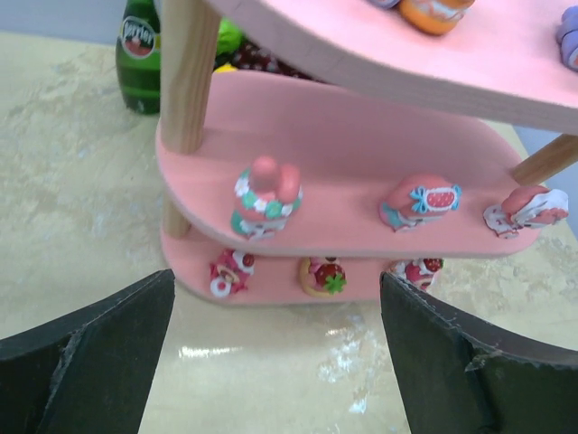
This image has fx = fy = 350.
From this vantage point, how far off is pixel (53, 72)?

Around 481 millimeters.

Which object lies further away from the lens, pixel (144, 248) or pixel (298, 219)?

Pixel (144, 248).

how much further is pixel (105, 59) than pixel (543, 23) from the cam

Around 351 millimeters.

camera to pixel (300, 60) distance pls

Around 120 millimeters.

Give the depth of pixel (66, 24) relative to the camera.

Around 511 millimeters.

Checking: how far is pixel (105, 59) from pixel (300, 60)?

Around 523 millimeters.

